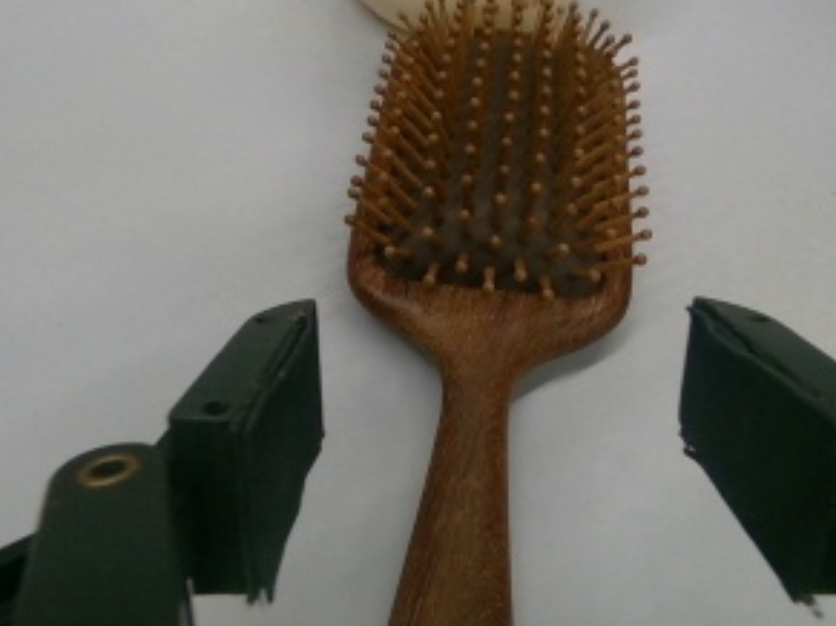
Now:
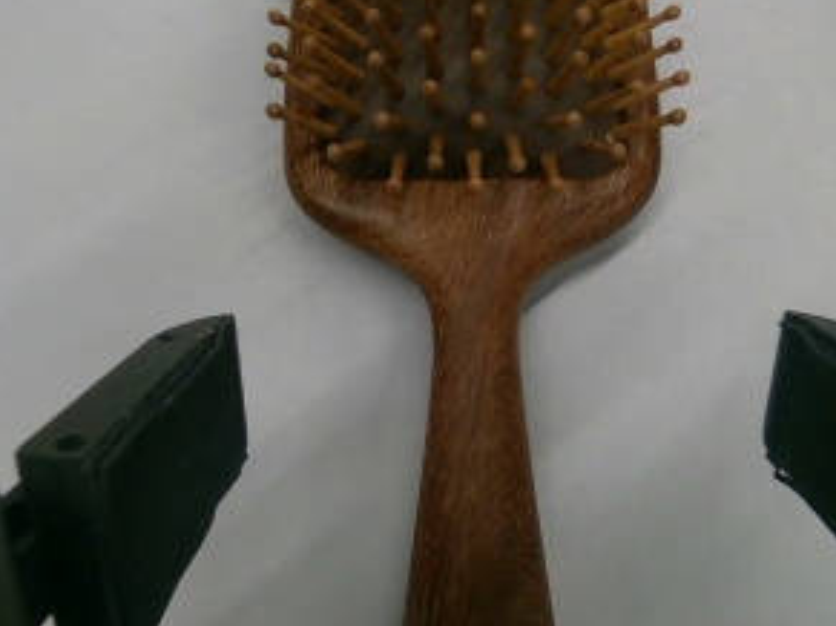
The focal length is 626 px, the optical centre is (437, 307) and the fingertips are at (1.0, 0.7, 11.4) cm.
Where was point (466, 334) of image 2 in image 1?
[468, 399]
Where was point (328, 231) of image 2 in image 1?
[372, 313]
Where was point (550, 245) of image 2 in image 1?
[540, 344]
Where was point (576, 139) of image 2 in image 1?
[566, 268]
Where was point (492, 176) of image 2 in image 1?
[501, 288]
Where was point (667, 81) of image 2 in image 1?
[637, 235]
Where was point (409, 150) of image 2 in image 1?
[442, 261]
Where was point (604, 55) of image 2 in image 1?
[591, 212]
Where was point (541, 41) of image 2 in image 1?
[546, 197]
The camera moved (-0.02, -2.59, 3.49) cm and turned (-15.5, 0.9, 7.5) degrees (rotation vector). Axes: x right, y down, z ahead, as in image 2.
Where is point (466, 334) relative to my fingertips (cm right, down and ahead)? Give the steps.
Same point in image 1: (468, 399)
Lens distortion: small
Corrected for the turn = (468, 399) rotated by (15.5, -0.9, -7.5) degrees = (459, 225)
Shift in y = 225 - 334 = -109 px
Pixels from centre = 225 - 307 = -82 px
Depth = (focal length × move down - pixels from centre × move ahead) / shift = (626 × (-2.59) - (-82) × 3.49) / (-109) = (-1621.34 - (-286.18)) / (-109) = -1335.16 / (-109) = 12.2 cm
Right of the camera = (x - centre x) × depth / focal length = (466 - 437) × 12.2 / 626 = 0.6 cm
Down from the camera = (y - centre y) × depth / focal length = (334 - 307) × 12.2 / 626 = 0.5 cm
Offset = (right, down, depth) - fingertips = (0.6, 0.5, 12.2) - (1.0, 0.7, 11.4) = (-0.4, -0.2, 0.8) cm
Would the fingertips close on that exact spot? maybe
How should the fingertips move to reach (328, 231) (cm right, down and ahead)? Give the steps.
Same point in image 1: (372, 313)
Lens distortion: small
Corrected for the turn = (372, 313) rotated by (15.5, -0.9, -7.5) degrees = (350, 150)
Shift in y = 150 - 231 = -81 px
Pixels from centre = 150 - 307 = -157 px
Depth = (focal length × move down - pixels from centre × move ahead) / shift = (626 × (-2.59) - (-157) × 3.49) / (-81) = (-1621.34 - (-547.93)) / (-81) = -1073.41 / (-81) = 13.3 cm
Right of the camera = (x - centre x) × depth / focal length = (328 - 437) × 13.3 / 626 = -2.3 cm
Down from the camera = (y - centre y) × depth / focal length = (231 - 307) × 13.3 / 626 = -1.6 cm
Offset = (right, down, depth) - fingertips = (-2.3, -1.6, 13.3) - (1.0, 0.7, 11.4) = (-3.3, -2.3, 1.9) cm
Would the fingertips close on that exact spot? no
